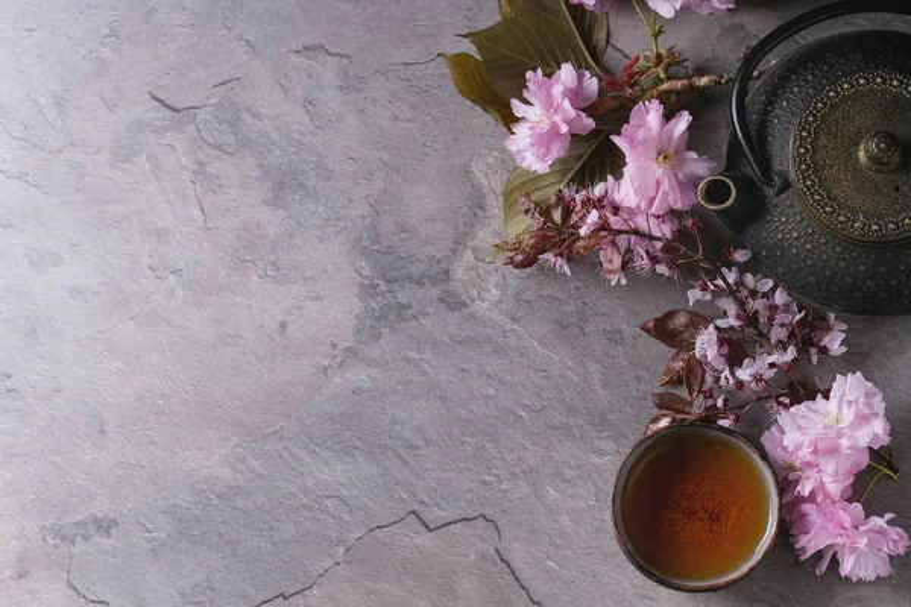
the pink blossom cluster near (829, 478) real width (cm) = 5.3
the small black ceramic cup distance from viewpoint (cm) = 69.3
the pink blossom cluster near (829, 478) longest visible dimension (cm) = 8.5
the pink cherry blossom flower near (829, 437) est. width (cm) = 5.7
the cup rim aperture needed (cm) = 7.8
